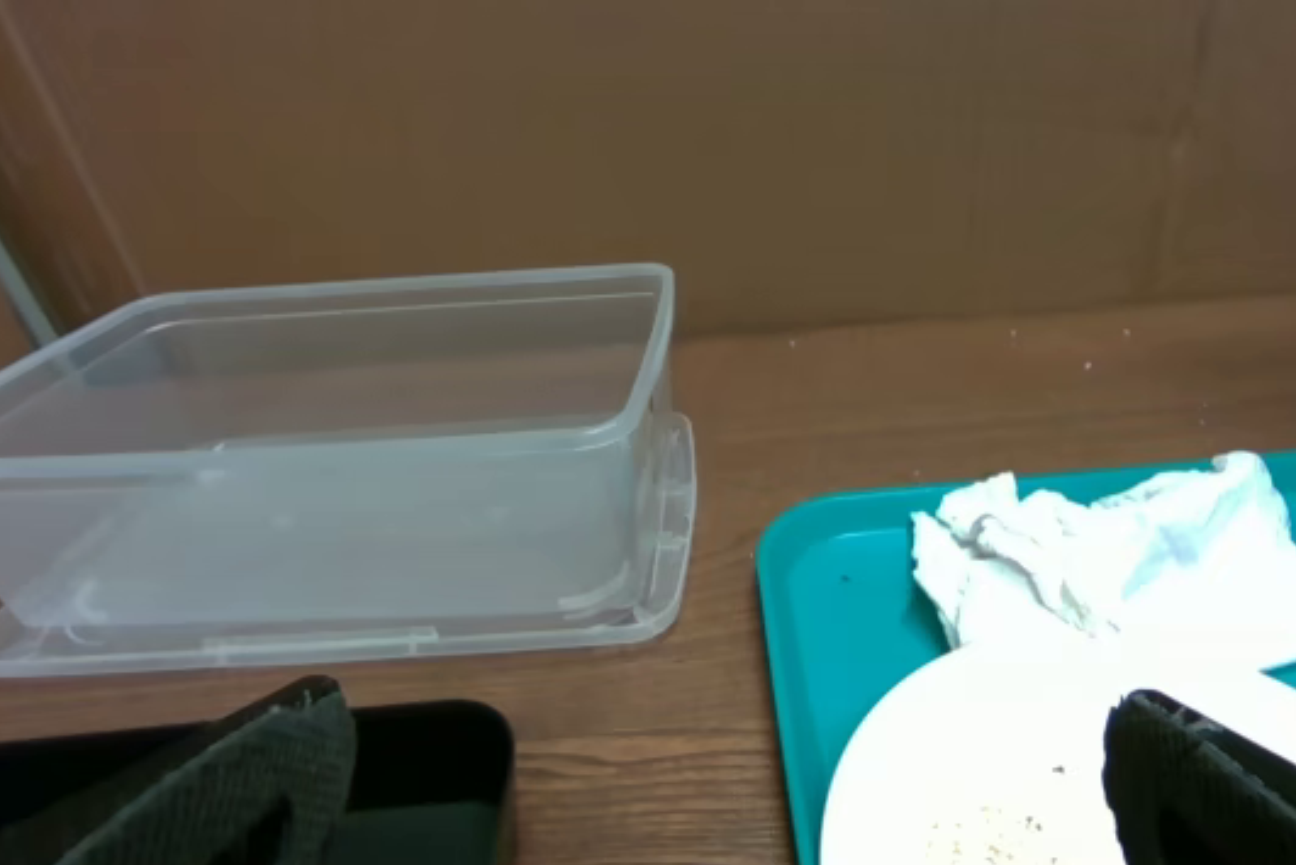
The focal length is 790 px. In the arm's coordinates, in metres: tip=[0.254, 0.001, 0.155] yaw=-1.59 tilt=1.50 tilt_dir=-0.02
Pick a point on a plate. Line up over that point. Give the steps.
Plate: pixel (1000, 780)
Where the gripper would land: below the picture
Gap right in the picture ~ 0.078 m
Gap up in the picture ~ 0.099 m
Picture right, in the arm's axes = (cos(yaw), sin(yaw)) = (cos(-1.59), sin(-1.59)) = (-0.019, -1.000)
Picture up, in the arm's axes = (-sin(yaw), cos(yaw)) = (1.000, -0.019)
Move = gap right * picture right + gap up * picture up = 0.078 * (-0.019, -1.000) + 0.099 * (1.000, -0.019) = (0.098, -0.080) m
Goal = tip + move = (0.254, 0.001) + (0.098, -0.080) = (0.352, -0.079) m
Length of the move = sqrt(0.098**2 + (-0.080)**2) = 0.127 m
Lined up before the move (within 0.02 m)? 0.127 >= 0.02, so no
